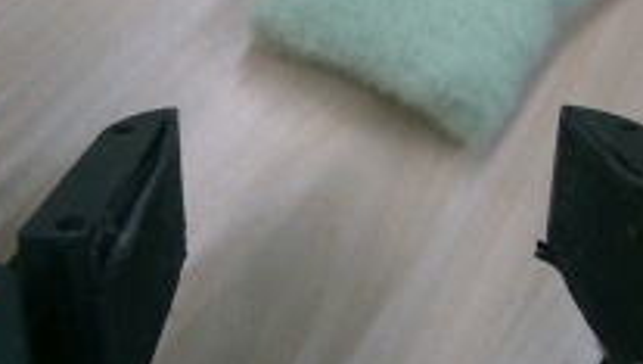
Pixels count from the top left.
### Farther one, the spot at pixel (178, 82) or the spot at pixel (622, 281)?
The spot at pixel (178, 82).

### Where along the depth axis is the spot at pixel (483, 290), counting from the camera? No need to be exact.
14cm.

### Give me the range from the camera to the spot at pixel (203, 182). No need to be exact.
14cm.

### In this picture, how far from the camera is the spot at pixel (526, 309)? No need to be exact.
14cm.

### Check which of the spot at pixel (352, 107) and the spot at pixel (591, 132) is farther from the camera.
The spot at pixel (352, 107).

